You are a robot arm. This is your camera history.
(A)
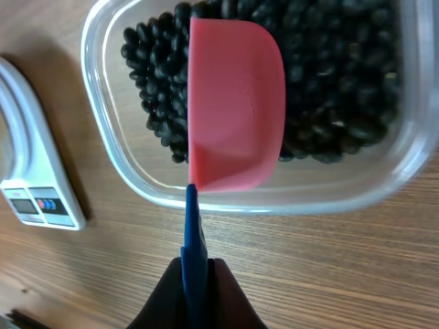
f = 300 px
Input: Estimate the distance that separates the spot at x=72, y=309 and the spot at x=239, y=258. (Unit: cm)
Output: It comes to 38.2 centimetres.
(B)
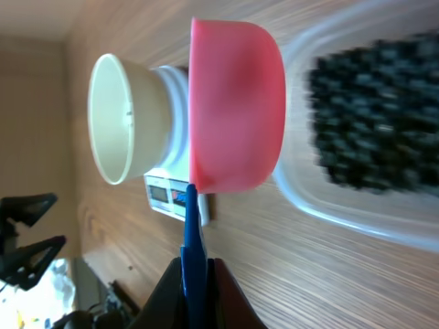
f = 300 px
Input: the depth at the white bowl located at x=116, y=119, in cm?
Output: Roughly 45.6 centimetres from the viewpoint.
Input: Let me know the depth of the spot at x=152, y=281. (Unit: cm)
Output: It's roughly 57.9 centimetres from the lens.
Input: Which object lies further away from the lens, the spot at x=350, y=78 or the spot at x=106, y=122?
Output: The farther one is the spot at x=106, y=122.
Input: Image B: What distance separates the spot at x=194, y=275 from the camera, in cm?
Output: The spot at x=194, y=275 sits about 7.3 centimetres away.
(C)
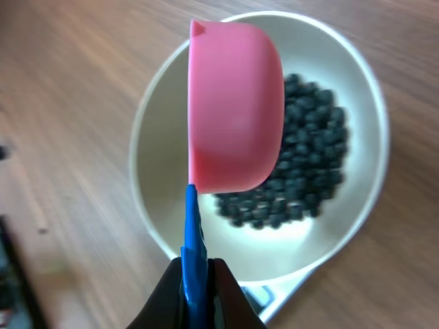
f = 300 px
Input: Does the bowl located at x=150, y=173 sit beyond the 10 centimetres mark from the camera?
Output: Yes.
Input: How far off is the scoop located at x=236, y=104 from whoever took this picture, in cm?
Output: Close to 10.5 centimetres.
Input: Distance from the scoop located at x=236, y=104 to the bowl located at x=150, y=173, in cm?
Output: Best guess: 14.5 centimetres.
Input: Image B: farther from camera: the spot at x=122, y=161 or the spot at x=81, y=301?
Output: The spot at x=81, y=301, I'd say.
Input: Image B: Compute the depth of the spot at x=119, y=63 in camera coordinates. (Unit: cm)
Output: It's roughly 32.8 centimetres from the lens.
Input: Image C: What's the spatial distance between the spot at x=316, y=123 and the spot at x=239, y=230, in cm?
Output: I'd say 10.0 centimetres.
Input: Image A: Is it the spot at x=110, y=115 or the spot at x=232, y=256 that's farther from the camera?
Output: The spot at x=232, y=256 is further.
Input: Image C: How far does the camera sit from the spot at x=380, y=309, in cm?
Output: Its depth is about 22.5 centimetres.
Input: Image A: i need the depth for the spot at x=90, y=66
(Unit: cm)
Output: 15.9 centimetres from the camera.
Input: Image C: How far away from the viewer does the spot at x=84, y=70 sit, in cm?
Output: About 44.6 centimetres from the camera.
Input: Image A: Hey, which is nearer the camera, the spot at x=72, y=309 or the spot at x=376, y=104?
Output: I'd say the spot at x=376, y=104.
